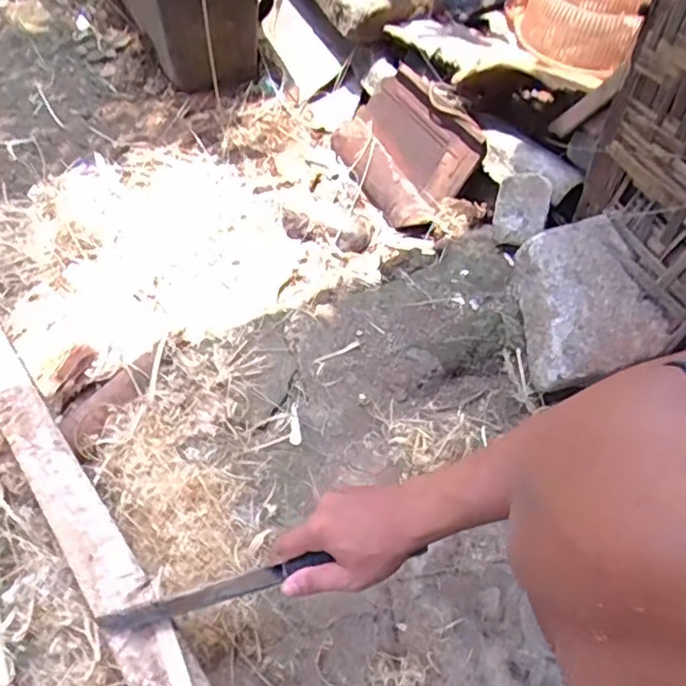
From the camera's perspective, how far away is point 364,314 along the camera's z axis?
2.995 feet

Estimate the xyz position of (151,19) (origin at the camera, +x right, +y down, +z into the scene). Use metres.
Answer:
(-0.349, -0.588, 1.174)

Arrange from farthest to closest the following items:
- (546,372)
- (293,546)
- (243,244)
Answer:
(243,244) → (546,372) → (293,546)

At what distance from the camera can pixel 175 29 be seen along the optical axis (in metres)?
1.14

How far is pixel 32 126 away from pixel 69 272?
398mm

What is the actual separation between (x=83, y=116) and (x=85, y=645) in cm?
97.3

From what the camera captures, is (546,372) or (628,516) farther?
(546,372)

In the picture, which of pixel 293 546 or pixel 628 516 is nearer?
pixel 628 516

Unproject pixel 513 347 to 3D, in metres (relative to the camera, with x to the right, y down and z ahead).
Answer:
(0.221, 0.006, 0.837)

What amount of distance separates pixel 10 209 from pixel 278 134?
489 millimetres

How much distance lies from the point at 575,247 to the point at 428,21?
0.56 metres

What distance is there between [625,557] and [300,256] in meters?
0.87

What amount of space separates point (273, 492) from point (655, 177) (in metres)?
0.58

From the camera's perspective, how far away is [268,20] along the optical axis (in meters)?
1.37

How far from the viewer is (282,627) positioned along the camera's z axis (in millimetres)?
649

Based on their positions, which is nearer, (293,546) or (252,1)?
(293,546)

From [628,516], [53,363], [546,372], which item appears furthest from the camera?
[53,363]

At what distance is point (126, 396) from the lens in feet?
2.71

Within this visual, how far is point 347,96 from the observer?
3.983 feet

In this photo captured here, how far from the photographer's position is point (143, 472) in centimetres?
74.5

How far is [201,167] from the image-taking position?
114.5 centimetres

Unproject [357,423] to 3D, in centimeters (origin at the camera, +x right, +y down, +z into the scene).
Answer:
(1.8, 10.0, 80.4)

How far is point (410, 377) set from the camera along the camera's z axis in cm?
82.8
